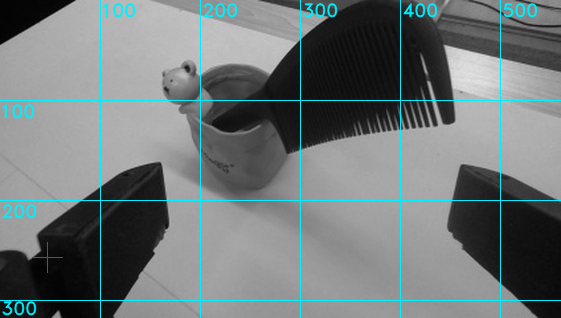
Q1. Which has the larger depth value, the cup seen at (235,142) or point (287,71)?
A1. the cup seen at (235,142)

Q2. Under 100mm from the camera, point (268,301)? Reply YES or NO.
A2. NO

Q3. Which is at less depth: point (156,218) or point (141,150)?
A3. point (156,218)

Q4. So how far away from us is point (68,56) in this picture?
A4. ~395mm

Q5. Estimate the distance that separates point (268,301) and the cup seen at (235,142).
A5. ~114mm

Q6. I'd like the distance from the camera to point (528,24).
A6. ~1308mm

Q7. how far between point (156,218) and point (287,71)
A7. ~100mm

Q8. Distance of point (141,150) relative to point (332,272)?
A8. ~216mm

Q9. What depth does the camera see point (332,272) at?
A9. ~209mm

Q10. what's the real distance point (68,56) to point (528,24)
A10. ~1760mm

